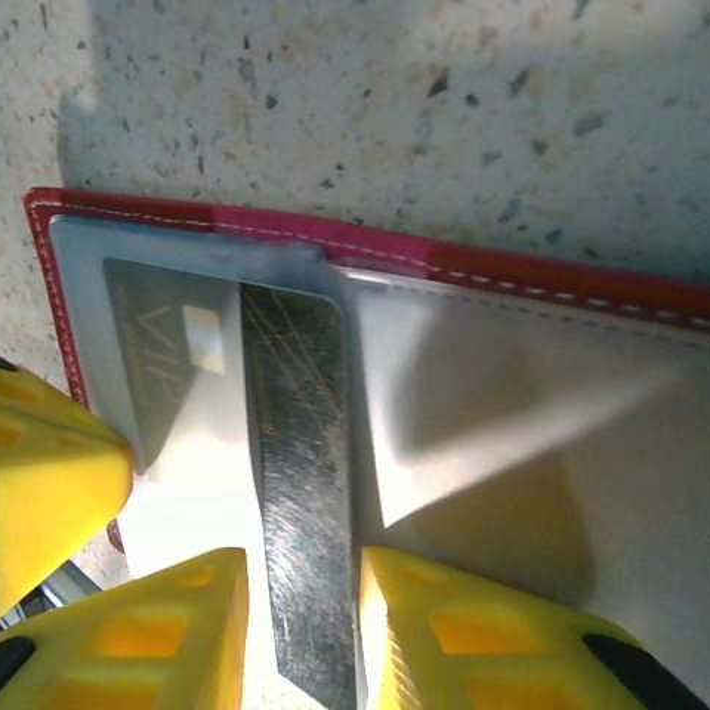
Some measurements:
**Question:** What planar move lines the claw up with the silvery card at <163, 355>, no forward motion? Roughly is fine.
**Answer:** Left: 1 inch, then up: 1 inch

**Question:** How much does the wrist need to advance for the fingertips to be even with the silvery card at <163, 355>? Roughly is fine.
**Answer:** 1 inch

